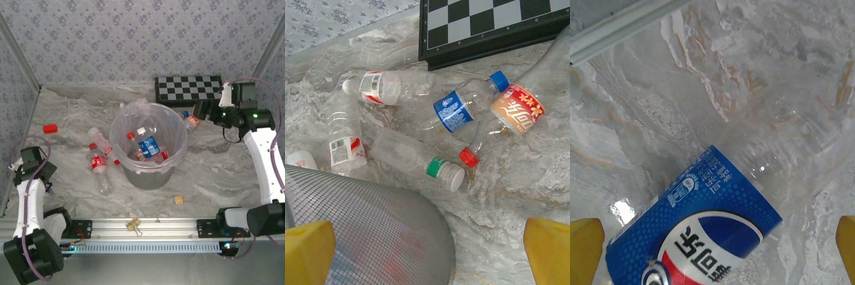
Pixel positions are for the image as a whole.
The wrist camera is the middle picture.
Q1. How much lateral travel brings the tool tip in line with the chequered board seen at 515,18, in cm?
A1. right by 13.5cm

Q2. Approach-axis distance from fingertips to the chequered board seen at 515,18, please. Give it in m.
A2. approx. 0.329m

